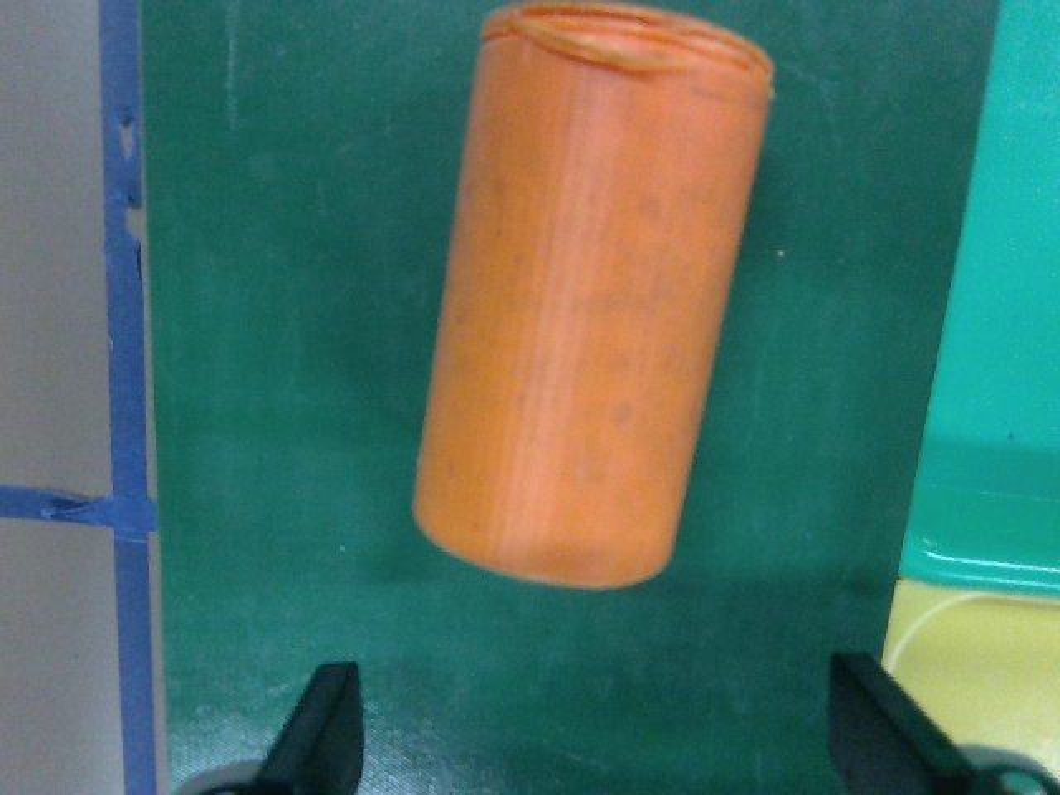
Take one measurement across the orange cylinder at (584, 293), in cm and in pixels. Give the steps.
Physical span ≈ 4.6 cm
Edges: (447, 267), (720, 319)
Span in pixels = √((720 − 447)² + (319 − 267)²) = 278 px
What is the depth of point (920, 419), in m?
0.151
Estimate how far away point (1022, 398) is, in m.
0.216
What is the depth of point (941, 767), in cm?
10.9
